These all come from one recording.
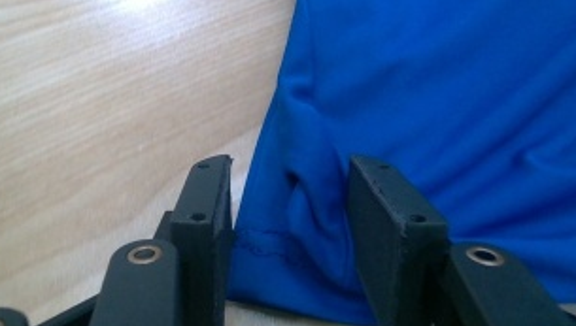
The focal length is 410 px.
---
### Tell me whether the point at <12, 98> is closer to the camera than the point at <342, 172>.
no

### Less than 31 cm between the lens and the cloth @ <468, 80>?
yes

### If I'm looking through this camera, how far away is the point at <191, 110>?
13.3 cm

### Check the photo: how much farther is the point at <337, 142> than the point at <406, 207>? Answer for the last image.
3.7 cm

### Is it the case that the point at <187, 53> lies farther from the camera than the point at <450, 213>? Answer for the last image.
yes

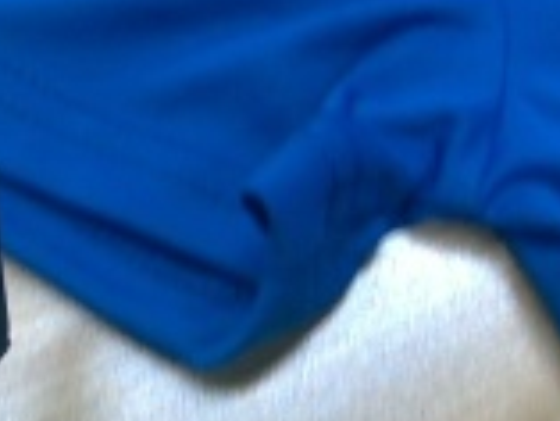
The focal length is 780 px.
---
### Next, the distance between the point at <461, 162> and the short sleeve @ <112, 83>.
6.5 cm

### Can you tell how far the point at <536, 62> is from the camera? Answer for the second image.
14.7 cm

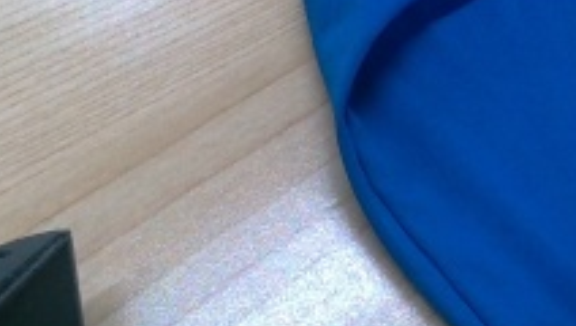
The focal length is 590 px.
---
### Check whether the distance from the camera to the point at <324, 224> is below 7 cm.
no

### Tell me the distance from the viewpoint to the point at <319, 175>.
11.3 cm

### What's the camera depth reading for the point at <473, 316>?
9.6 cm

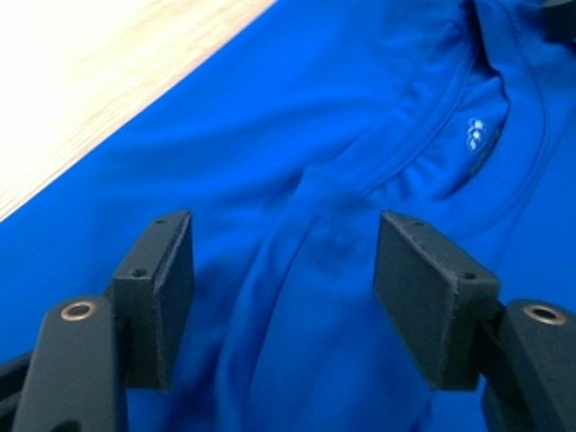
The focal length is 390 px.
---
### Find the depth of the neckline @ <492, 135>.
17.4 cm

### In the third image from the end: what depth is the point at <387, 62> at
14.4 cm

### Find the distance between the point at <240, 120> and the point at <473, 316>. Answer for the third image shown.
5.9 cm

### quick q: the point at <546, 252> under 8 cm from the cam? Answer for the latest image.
no

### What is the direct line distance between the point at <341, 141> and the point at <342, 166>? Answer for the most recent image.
1.4 cm

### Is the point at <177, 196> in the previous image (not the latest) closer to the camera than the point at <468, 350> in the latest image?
no

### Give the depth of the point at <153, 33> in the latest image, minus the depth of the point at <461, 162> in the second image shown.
5.4 cm

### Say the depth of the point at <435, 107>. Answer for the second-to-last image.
10.7 cm

